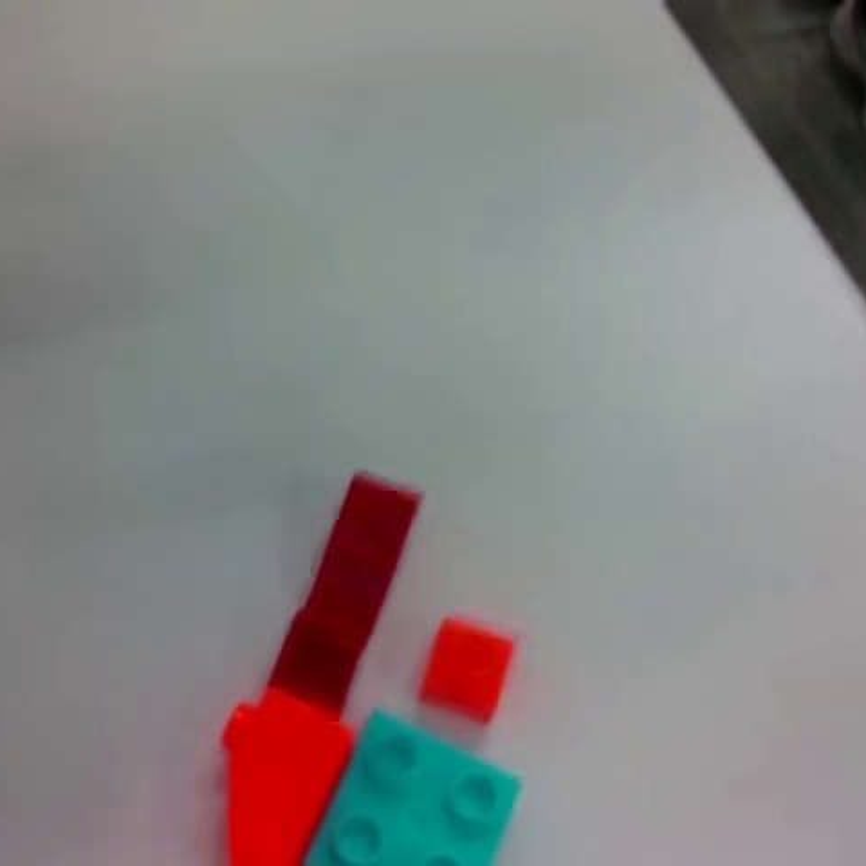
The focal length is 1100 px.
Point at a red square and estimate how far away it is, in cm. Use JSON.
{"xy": [469, 664], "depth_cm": 21.7}
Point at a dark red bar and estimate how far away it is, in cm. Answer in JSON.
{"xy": [356, 580], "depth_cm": 22.4}
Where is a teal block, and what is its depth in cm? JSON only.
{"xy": [417, 810], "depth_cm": 20.2}
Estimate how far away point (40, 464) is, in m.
0.247
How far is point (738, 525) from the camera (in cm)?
23.8
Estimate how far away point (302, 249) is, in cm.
27.6
